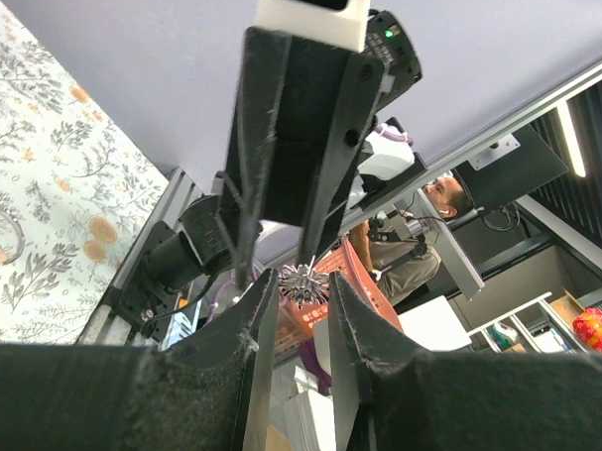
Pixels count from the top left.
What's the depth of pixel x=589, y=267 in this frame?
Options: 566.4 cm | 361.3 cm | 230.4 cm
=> 361.3 cm
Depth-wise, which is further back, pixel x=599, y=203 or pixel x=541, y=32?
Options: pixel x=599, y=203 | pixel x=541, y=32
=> pixel x=599, y=203
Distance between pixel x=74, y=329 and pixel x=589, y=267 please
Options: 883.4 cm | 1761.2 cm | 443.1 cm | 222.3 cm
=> 443.1 cm
